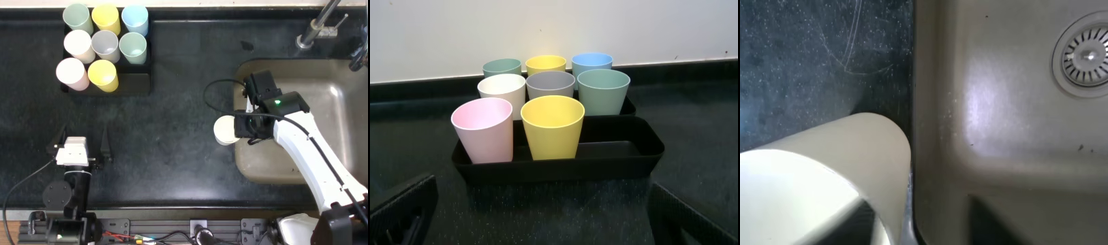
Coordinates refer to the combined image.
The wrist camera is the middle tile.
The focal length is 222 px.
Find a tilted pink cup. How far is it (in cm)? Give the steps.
Location: (483, 129)
Edges: (456, 132), (512, 129)
Size in pixels = sqrt((512 - 456)**2 + (132 - 129)**2) = 56 px
Real size ~ 6.8 cm
Distance = focal length * real size / size in pixels = 222 * 6.8 / 56 = 27.0 cm
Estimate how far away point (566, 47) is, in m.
0.50
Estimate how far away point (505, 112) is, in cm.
30.2
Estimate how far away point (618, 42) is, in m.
0.49
